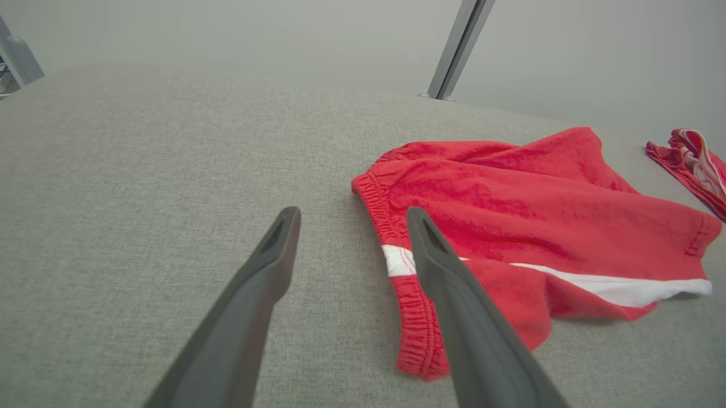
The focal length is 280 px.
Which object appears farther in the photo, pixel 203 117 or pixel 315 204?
pixel 203 117

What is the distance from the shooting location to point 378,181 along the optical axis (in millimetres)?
204

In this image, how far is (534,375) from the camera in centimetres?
5.0

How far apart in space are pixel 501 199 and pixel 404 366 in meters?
0.141

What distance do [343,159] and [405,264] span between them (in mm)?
138

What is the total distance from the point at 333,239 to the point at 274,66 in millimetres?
588

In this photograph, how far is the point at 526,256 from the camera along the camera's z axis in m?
0.197

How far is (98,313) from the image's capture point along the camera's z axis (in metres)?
0.149

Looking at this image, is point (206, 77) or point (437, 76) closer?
point (206, 77)

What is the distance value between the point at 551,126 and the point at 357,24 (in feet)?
1.421

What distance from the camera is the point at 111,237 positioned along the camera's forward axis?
0.180m

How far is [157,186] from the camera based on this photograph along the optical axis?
0.213 meters

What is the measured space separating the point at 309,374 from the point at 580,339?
18.9 centimetres

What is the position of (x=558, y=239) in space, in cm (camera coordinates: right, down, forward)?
(14.4, 3.5, 20.0)

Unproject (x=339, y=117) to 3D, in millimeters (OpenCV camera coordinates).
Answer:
(-27, -87, 325)

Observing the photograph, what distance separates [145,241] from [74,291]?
0.045 meters

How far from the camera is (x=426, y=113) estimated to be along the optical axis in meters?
0.374

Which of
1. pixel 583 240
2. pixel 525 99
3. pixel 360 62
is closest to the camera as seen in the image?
pixel 583 240

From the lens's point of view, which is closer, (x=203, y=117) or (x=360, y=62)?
(x=203, y=117)

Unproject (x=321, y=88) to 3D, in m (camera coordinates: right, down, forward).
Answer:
(-0.056, -0.140, 0.375)

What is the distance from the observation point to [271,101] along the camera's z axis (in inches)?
12.98

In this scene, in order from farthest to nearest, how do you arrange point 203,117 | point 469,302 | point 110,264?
1. point 203,117
2. point 110,264
3. point 469,302

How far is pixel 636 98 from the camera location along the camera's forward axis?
2.362ft
